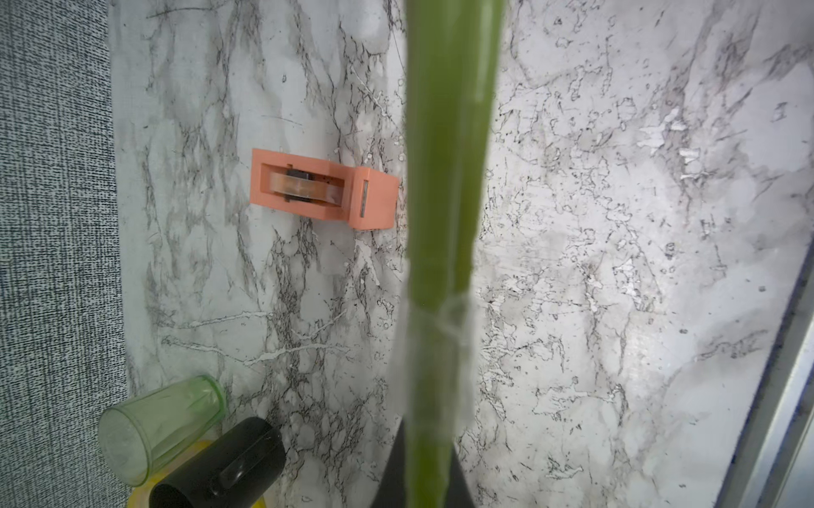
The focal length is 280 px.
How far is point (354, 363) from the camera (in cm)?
29.2
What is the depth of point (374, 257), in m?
0.27
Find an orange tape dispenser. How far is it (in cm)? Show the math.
Location: (303, 186)
Opposite edges: (251, 178), (396, 204)
Span in pixels = sqrt((396 - 251)^2 + (204 - 178)^2) = 147 px
Real span: about 12.2 cm
Depth = focal length * real span / span in pixels = 280 * 12.2 / 147 = 23.2 cm
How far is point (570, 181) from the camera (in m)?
0.21
